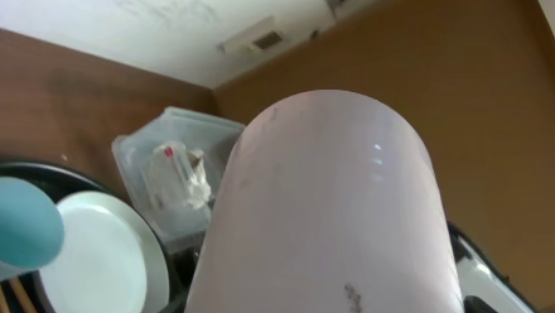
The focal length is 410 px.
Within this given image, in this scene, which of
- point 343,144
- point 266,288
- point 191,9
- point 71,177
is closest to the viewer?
point 266,288

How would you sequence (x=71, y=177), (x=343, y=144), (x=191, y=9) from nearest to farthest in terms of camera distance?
1. (x=343, y=144)
2. (x=71, y=177)
3. (x=191, y=9)

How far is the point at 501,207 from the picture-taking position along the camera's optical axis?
2.824ft

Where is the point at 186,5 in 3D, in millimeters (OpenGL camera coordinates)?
(-137, 231, -660)

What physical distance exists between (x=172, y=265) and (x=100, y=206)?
5.14 inches

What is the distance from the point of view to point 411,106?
35.78 inches

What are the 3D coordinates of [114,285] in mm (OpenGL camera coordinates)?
(-192, -154, -505)

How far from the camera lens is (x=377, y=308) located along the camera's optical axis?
0.07 metres

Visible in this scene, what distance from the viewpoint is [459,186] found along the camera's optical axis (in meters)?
0.88

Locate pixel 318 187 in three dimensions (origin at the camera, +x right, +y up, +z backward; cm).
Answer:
(0.9, -0.7, -9.2)

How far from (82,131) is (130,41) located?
0.620 ft

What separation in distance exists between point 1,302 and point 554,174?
0.97m

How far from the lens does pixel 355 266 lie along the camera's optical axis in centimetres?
7.6

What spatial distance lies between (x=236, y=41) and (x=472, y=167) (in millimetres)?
578

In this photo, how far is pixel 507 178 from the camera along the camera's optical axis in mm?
857

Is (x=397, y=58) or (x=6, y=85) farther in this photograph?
(x=397, y=58)

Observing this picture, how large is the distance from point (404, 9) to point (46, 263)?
0.84 metres

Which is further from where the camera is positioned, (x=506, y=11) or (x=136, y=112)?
(x=506, y=11)

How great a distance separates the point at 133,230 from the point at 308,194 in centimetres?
52.8

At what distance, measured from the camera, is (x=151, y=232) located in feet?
1.91

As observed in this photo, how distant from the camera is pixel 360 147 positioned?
0.10m

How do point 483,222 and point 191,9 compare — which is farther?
point 483,222

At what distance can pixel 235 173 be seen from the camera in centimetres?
11.1
